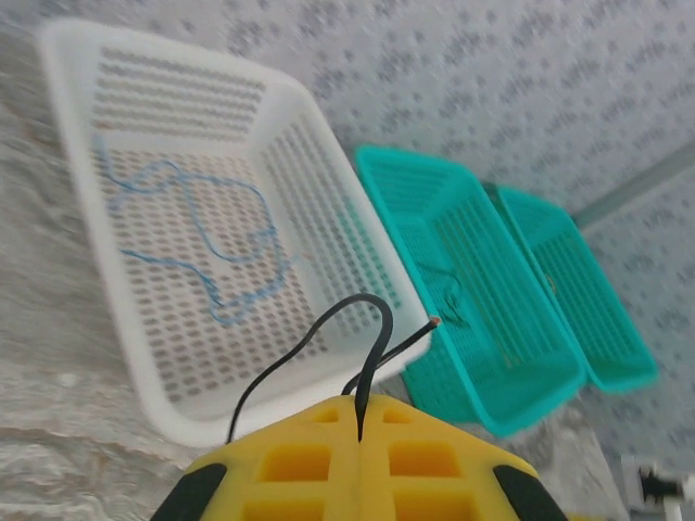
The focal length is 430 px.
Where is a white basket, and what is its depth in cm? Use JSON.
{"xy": [158, 98], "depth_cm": 41.5}
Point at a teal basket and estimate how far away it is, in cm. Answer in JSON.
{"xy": [503, 363], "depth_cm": 61.1}
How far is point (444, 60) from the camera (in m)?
0.54
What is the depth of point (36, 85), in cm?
40.7
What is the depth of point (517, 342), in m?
0.60
